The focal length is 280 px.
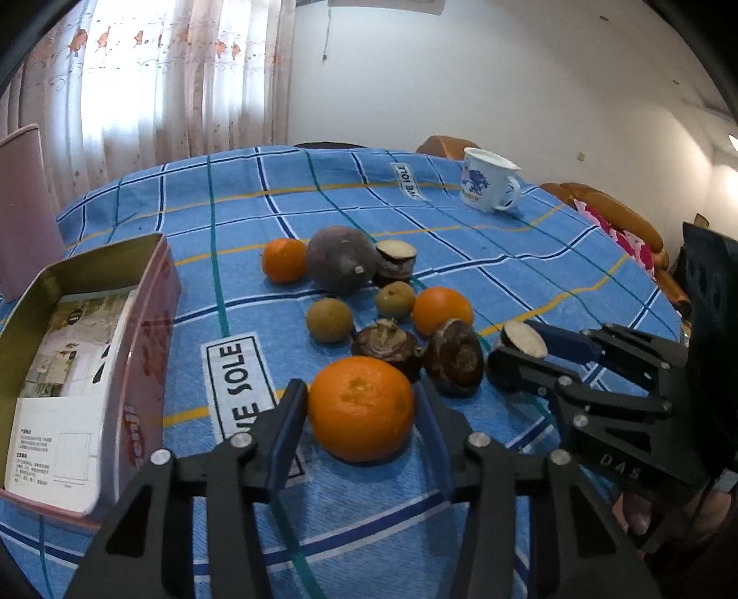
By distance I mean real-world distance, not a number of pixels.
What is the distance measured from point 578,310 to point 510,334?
150 millimetres

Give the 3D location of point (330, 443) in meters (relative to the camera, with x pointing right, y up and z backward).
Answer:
(-0.012, -0.050, -0.102)

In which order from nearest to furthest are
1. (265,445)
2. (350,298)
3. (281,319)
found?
(265,445) < (281,319) < (350,298)

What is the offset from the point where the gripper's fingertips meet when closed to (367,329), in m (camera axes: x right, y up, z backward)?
(0.004, 0.027, -0.022)

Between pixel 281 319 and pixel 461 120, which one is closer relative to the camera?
pixel 281 319

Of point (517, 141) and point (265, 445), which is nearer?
point (265, 445)

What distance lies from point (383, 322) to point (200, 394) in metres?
0.107

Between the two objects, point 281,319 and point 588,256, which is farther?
point 588,256

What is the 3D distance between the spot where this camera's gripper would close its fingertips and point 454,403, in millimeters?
54

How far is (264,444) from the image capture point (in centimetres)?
7.5

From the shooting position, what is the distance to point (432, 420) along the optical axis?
88 millimetres

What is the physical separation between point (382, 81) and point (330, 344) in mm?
2554

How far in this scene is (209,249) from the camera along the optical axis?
0.234m

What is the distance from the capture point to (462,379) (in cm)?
13.6

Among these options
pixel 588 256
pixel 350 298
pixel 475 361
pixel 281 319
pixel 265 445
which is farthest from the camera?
pixel 588 256

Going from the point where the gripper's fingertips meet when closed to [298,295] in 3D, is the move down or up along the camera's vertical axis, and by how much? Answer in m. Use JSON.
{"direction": "up", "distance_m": 0.049}

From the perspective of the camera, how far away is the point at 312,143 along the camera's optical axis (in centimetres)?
193.9

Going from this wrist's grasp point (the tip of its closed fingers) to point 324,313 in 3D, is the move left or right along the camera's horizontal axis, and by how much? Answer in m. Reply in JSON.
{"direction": "left", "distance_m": 0.020}

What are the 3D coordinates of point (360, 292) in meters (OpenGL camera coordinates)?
(-0.001, 0.016, -0.209)

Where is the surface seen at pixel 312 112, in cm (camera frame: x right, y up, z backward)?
(-41.8, 176.8, -197.4)

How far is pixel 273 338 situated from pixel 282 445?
9.5 centimetres

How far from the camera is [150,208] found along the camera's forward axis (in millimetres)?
294

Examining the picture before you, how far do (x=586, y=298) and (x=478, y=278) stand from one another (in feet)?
0.463

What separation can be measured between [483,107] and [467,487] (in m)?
2.735

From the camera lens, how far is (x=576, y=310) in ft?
0.709

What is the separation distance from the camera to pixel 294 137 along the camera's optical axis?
2.106m

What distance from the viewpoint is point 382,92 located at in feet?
6.010
